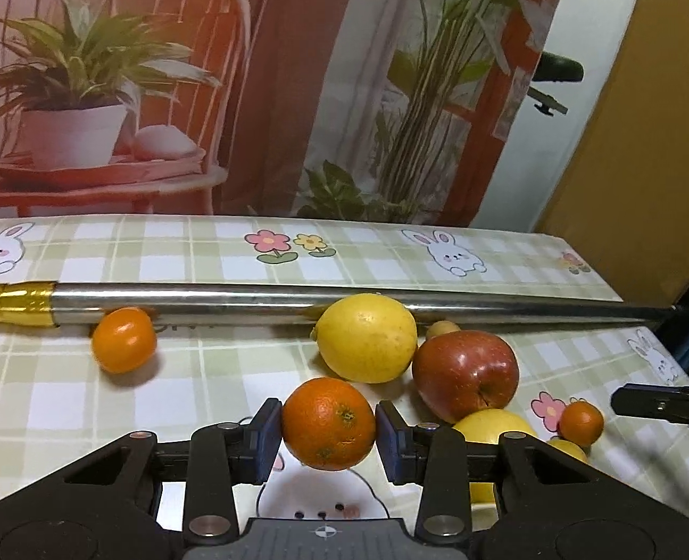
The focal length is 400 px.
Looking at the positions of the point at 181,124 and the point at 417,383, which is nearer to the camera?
the point at 417,383

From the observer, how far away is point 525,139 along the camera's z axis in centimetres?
105.2

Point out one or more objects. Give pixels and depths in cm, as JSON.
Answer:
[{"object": "yellow lemon", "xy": [366, 337], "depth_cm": 22.1}, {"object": "dark red apple", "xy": [464, 372], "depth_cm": 21.1}, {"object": "small orange kumquat-like fruit", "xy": [124, 339], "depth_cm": 18.8}, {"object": "green checked rabbit-print tablecloth", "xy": [41, 380], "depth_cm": 17.4}]

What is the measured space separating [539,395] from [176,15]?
20.94 inches

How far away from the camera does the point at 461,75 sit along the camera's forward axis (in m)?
0.555

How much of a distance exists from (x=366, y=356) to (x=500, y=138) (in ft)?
1.995

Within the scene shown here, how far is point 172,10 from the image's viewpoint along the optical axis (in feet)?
1.138

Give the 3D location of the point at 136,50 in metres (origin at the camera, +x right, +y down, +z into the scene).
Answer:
(-0.234, -0.273, 0.359)

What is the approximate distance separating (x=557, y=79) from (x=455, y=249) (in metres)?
0.652

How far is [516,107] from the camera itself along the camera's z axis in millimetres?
638

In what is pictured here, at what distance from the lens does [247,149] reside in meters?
0.517

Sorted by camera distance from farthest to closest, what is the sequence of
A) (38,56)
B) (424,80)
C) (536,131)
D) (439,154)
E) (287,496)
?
(536,131), (439,154), (424,80), (38,56), (287,496)

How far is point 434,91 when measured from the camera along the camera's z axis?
55.8 cm

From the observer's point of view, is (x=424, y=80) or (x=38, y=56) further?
(x=424, y=80)

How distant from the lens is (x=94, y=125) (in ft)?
1.285

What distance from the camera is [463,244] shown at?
45.9cm

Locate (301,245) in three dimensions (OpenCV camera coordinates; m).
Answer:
(-0.038, -0.032, 0.358)

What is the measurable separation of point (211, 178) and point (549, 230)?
555 mm
